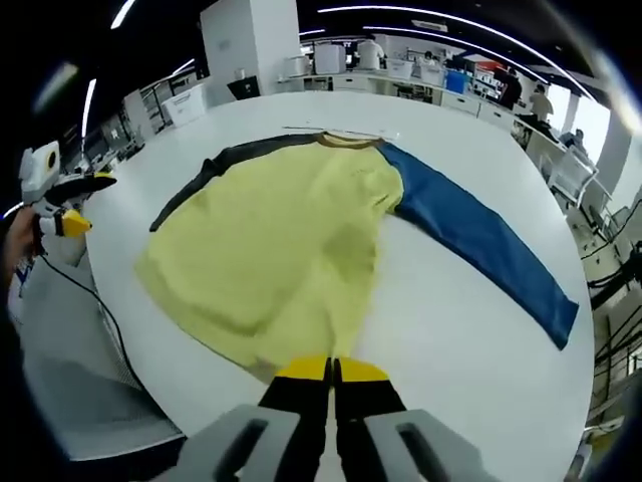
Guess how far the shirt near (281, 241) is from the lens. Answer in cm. 22.2 cm
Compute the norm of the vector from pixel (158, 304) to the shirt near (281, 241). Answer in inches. 6.6 in
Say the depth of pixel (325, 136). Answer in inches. 15.4 in
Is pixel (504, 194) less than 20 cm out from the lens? nope
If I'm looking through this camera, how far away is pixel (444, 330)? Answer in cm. 15.5 cm
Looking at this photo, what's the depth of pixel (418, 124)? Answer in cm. 46.6 cm
